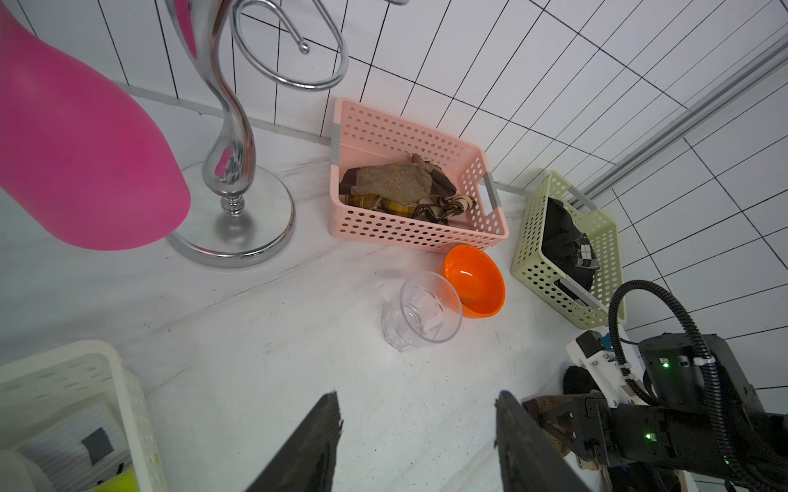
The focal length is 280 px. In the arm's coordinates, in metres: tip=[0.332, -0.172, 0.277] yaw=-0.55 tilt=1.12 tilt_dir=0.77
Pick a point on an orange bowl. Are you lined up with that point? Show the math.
Orange bowl: pixel (472, 272)
Going straight down, the gripper lands at: (297, 430)
Error right in the image ≈ 0.231 m
Error up in the image ≈ 0.212 m
Image right, in the arm's axes = (cos(yaw), sin(yaw)) = (cos(-0.55), sin(-0.55)) = (0.853, -0.523)
Image up, in the arm's axes = (-sin(yaw), cos(yaw)) = (0.523, 0.853)
Move = error right * image right + error up * image up = 0.231 * (0.853, -0.523) + 0.212 * (0.523, 0.853) = (0.308, 0.060) m
Goal = tip + move = (0.332, -0.172) + (0.308, 0.060) = (0.640, -0.112) m
Distance to move = sqrt(0.308^2 + 0.060^2) = 0.314 m
Lined up (within 0.02 m)? 0.314 >= 0.02, so no
